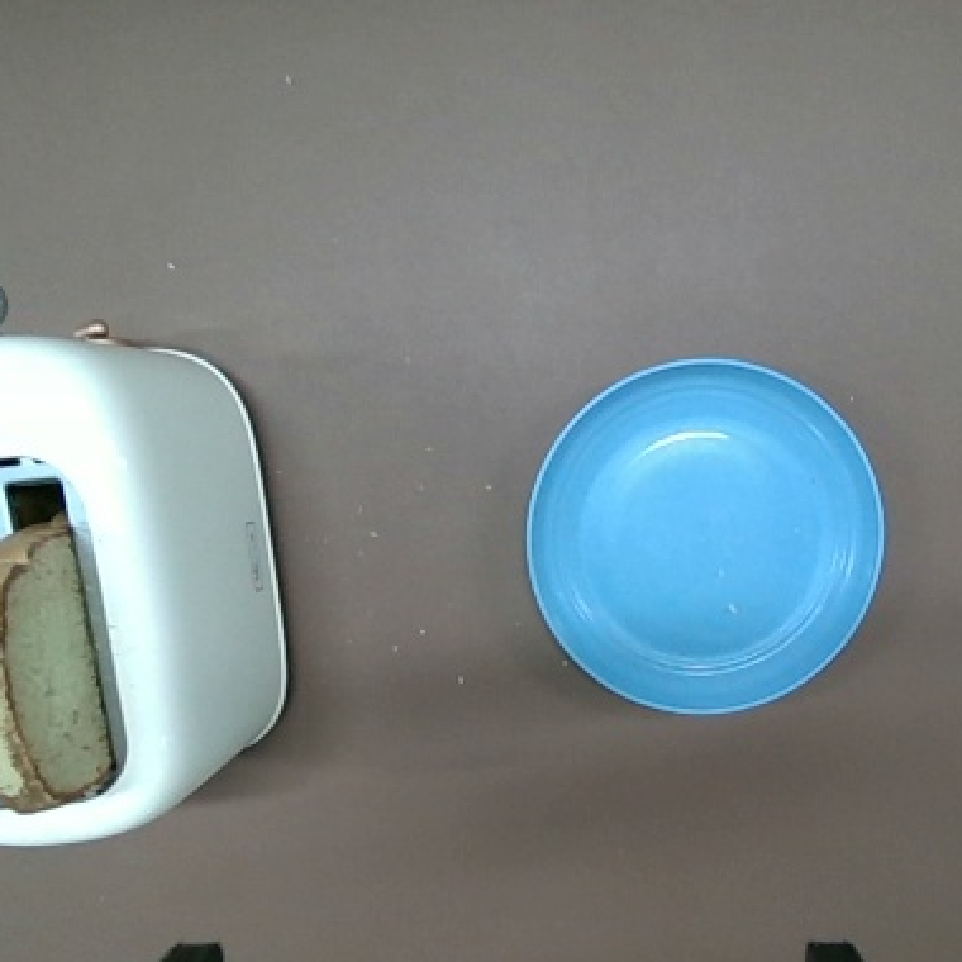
[request] Is the blue plate at (705,517) broader than 30 cm? Return a boolean.
[reply] False
[request] For the blue plate at (705,517) to end up horizontally centred in the image, which way sideways does it need to move?
[reply] left
